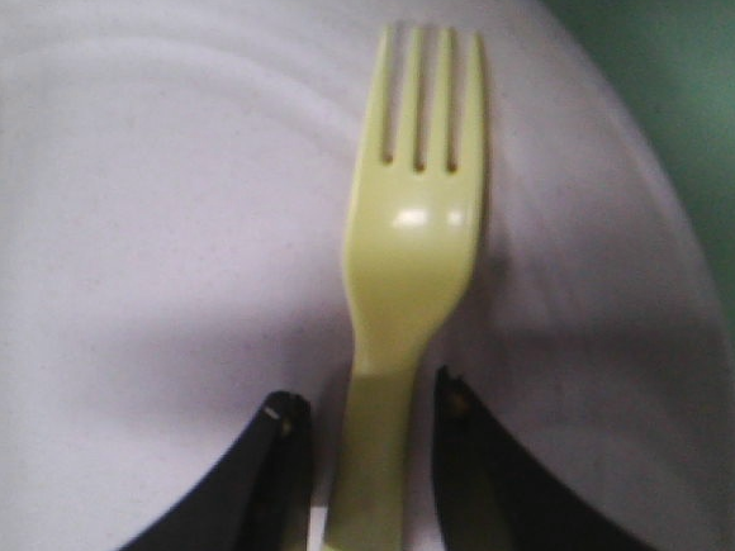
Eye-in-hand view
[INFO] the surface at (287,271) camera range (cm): 12.9
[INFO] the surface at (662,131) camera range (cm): 11.6
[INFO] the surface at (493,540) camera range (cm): 7.3
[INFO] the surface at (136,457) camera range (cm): 13.9
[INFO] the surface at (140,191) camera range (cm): 13.0
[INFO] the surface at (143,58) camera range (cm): 12.6
